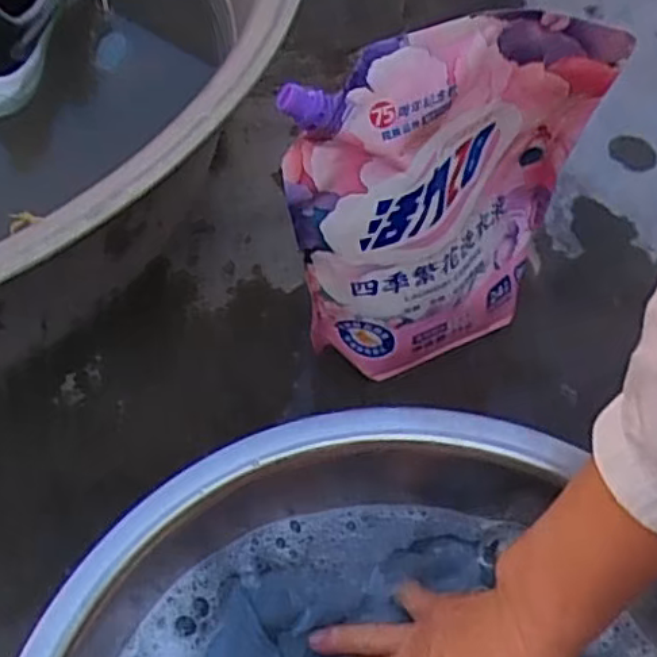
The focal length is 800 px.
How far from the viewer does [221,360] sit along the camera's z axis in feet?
2.060

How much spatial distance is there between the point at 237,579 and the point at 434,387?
229 mm

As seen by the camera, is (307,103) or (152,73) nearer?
(307,103)

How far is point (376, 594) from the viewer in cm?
48.5

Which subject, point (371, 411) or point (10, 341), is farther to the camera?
point (10, 341)

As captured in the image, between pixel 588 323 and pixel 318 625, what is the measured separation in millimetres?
321

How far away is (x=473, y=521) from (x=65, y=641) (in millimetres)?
238

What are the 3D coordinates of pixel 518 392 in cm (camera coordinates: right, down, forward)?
(14.5, 4.9, 62.1)

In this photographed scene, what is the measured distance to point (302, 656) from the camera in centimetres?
47.4

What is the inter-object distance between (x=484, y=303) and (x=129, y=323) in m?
0.281

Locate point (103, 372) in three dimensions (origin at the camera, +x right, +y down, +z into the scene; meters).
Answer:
(-0.175, 0.034, 0.615)

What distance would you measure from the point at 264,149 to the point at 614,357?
0.363 metres

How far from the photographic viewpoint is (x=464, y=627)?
401mm

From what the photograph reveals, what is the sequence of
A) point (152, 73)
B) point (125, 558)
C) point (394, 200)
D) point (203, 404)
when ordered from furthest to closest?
1. point (152, 73)
2. point (203, 404)
3. point (394, 200)
4. point (125, 558)

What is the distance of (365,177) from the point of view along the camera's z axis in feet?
1.537

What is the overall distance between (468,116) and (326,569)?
0.933 ft

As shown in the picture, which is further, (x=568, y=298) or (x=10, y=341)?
(x=568, y=298)

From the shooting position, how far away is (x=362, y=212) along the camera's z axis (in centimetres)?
48.7

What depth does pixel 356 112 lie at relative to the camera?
432 mm

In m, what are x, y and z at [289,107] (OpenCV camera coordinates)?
(-0.021, -0.119, 0.423)

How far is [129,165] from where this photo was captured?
0.437 metres

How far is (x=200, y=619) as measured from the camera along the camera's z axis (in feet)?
1.451

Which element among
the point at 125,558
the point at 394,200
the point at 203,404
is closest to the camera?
the point at 125,558
